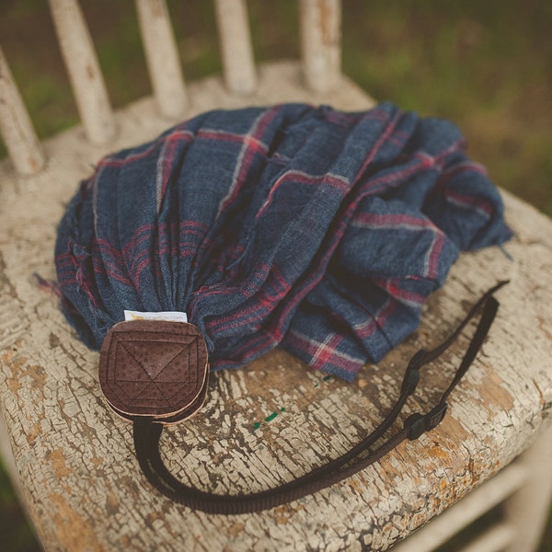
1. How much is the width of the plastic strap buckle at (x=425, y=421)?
1.3 centimeters
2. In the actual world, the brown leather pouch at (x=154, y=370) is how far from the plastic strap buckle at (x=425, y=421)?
17.3 centimeters
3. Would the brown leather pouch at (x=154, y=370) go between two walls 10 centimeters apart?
Yes
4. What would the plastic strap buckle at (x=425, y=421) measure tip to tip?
2.9 centimeters
